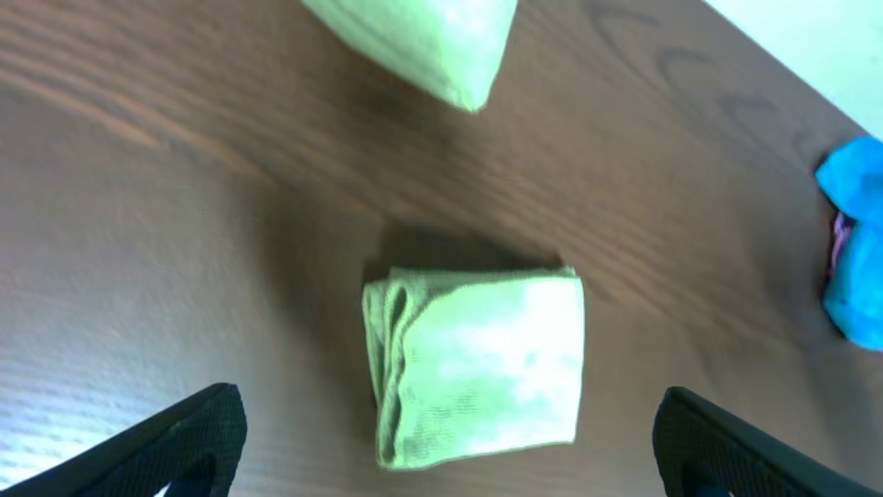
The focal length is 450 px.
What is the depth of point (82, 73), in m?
0.224
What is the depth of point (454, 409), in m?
0.258
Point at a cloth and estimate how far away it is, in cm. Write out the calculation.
Pixel: (476, 333)
Edges: (473, 273), (475, 454)
Span in the image = sqrt((475 - 473)^2 + (454 - 273)^2) = 181 px
Physical span: about 10.7 cm
Depth = focal length * physical span / span in the image = 450 * 10.7 / 181 = 26.6 cm
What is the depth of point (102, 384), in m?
0.215
